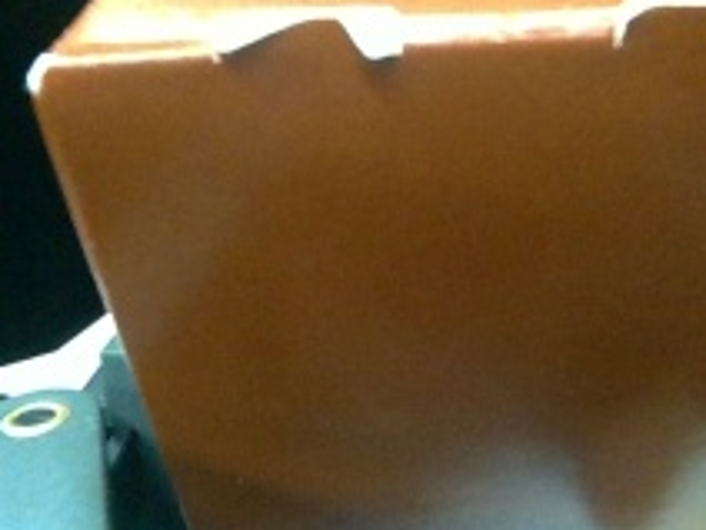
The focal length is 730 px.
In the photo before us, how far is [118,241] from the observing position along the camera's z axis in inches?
2.15

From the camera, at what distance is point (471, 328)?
0.058 m

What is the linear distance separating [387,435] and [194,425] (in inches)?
0.69

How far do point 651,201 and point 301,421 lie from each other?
0.036 meters

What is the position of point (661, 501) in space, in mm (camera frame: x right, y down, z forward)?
(31, 24, 72)

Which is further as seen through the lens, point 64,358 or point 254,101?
point 64,358

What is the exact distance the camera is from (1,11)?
1.081 meters

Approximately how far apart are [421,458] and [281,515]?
17 mm

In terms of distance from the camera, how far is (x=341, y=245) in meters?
0.054

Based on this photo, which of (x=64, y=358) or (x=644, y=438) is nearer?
(x=644, y=438)

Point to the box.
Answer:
[494,271]

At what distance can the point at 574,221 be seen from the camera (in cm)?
5.2

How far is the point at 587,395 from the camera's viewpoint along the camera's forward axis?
0.205 feet

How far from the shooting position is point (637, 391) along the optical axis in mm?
62

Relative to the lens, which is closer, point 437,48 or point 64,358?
point 437,48

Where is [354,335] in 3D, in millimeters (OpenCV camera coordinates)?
(0, 6, 59)

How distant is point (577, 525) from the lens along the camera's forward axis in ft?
0.245
